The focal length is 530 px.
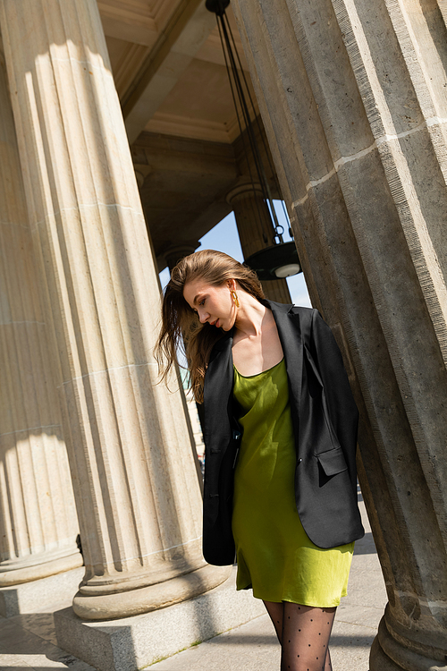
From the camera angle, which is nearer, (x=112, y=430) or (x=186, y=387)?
(x=186, y=387)

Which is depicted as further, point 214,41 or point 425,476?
point 214,41

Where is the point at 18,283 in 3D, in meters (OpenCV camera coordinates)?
(-3.08, -0.79, 7.91)

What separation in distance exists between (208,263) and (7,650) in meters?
4.82

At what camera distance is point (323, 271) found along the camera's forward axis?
2.40 m

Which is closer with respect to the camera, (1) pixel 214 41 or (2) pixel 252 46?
(2) pixel 252 46

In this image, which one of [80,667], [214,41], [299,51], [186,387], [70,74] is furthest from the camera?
[214,41]

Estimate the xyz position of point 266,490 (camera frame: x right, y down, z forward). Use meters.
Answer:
(0.18, 0.64, 2.17)

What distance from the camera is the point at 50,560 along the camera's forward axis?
6.93 m

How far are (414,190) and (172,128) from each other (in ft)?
48.6

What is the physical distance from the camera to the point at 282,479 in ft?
7.01

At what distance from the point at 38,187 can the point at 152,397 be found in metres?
2.39

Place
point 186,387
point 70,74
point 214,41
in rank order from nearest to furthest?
point 186,387
point 70,74
point 214,41

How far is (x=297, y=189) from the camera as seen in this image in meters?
2.48

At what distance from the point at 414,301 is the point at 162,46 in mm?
11050

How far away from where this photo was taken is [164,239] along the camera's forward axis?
21281 millimetres

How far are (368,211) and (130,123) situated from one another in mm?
12466

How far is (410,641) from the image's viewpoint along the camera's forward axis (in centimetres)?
205

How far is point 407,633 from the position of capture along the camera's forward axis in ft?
6.82

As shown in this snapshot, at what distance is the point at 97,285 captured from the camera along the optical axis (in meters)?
4.91

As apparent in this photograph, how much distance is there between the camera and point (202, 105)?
49.0 feet

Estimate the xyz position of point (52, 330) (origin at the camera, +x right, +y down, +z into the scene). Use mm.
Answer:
(-1668, -48, 5129)

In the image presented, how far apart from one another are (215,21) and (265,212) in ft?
22.7
